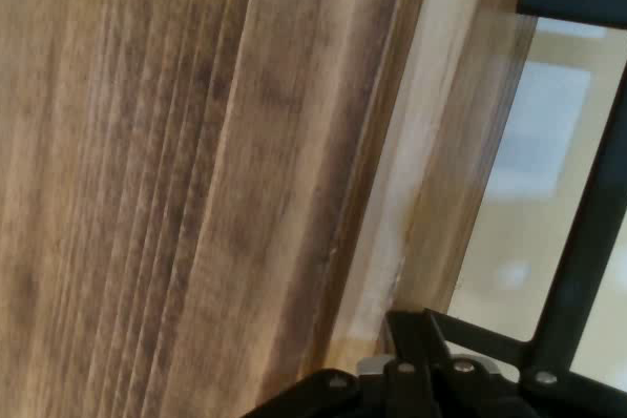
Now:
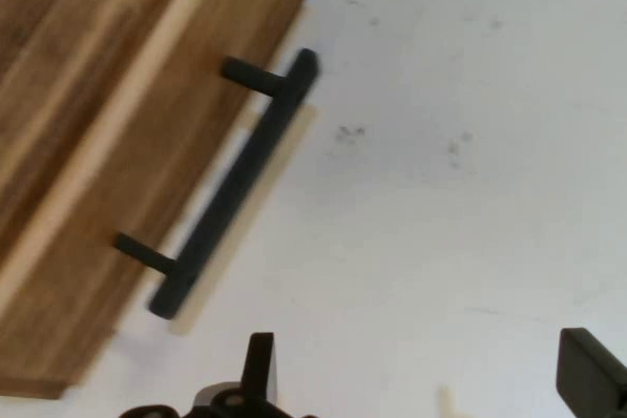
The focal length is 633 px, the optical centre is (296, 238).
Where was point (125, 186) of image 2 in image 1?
[423, 256]
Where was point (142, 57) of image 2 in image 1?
[421, 56]
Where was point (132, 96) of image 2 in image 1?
[421, 130]
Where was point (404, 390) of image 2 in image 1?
out of view
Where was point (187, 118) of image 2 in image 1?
[481, 106]
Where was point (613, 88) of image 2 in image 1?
out of view
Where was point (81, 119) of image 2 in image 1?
[354, 200]
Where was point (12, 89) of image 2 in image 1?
[230, 176]
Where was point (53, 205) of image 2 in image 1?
[343, 337]
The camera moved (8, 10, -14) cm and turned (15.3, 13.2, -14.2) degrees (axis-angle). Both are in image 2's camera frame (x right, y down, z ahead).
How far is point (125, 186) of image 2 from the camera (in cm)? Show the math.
Same point in image 1: (423, 256)
Lens distortion: small
With the camera's turn undone = (423, 256) rotated by (-15.3, -13.2, 14.2) degrees = (249, 442)
Shift in y = 442 - 186 = 256 px
Pixels from centre = 442 - 238 = 204 px
Depth = (focal length × move down - pixels from centre × move ahead) / shift = (633 × 10 - 204 × (-14)) / 256 = (6330 - (-2856)) / 256 = 9186 / 256 = 35.9 cm
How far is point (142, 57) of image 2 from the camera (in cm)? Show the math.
Same point in image 1: (421, 56)
Lens distortion: small
With the camera's turn undone = (421, 56) rotated by (-15.3, -13.2, 14.2) degrees = (291, 247)
Shift in y = 247 - 57 = 190 px
Pixels from centre = 247 - 238 = 9 px
Depth = (focal length × move down - pixels from centre × move ahead) / shift = (633 × 10 - 9 × (-14)) / 190 = (6330 - (-126)) / 190 = 6456 / 190 = 34.0 cm
